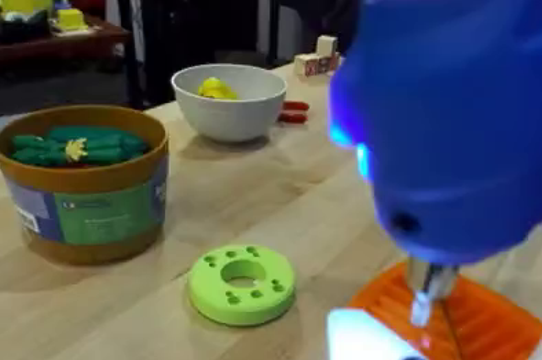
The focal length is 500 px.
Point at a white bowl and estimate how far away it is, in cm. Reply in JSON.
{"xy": [233, 121], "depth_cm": 62.0}
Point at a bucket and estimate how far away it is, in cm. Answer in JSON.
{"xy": [90, 209], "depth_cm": 40.1}
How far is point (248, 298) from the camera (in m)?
0.39
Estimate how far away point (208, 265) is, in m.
0.42
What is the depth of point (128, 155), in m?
0.45
